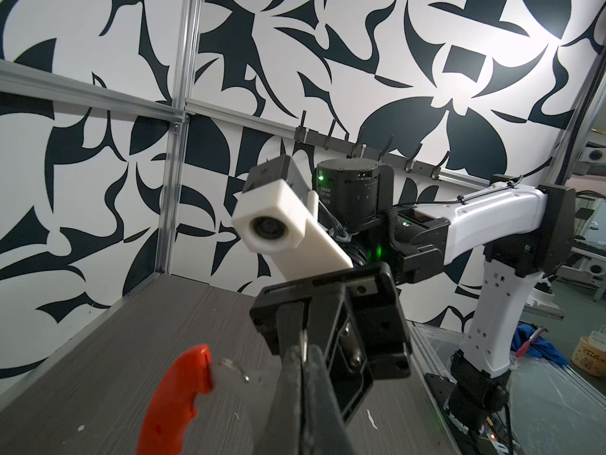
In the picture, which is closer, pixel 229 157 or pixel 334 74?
pixel 334 74

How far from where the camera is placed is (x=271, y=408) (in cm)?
6.8

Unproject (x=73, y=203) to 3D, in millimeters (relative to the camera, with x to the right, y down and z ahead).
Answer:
(-399, -39, 432)

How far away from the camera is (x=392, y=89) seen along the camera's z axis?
0.640 m

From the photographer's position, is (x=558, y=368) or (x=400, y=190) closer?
(x=400, y=190)

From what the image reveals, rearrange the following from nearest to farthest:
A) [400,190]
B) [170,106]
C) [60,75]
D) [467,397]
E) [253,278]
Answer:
1. [60,75]
2. [467,397]
3. [170,106]
4. [400,190]
5. [253,278]

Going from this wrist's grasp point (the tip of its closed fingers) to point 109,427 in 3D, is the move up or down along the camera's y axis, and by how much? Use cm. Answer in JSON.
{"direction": "down", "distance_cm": 21.8}

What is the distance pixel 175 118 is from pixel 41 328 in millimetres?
468

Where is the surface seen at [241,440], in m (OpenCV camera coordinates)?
(-0.094, 0.305, 0.397)

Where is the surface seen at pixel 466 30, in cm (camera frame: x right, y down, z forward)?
(39.2, -44.4, 60.1)

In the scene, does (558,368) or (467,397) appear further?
(558,368)

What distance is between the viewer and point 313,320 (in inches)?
5.91

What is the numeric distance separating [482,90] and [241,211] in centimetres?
76.9

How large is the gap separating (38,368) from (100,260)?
18.8 cm

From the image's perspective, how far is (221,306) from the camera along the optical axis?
0.673 meters

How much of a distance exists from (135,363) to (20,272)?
224 millimetres

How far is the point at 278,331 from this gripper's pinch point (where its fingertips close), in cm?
6.0

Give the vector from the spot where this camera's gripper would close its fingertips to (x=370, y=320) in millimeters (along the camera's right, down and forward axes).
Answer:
(44, 8, 68)

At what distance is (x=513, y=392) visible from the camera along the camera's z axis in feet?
2.167

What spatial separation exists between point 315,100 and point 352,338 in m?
0.617

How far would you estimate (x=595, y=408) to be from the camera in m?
0.685

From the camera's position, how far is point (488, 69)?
625 mm

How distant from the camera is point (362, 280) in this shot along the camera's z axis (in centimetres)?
16.2

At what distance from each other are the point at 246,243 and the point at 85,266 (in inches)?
21.02

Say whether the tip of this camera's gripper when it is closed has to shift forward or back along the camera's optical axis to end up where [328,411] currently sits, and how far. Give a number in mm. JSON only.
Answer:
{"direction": "back", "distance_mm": 31}

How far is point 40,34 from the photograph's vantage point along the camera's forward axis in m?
0.315

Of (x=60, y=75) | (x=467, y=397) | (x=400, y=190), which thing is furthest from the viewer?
(x=400, y=190)
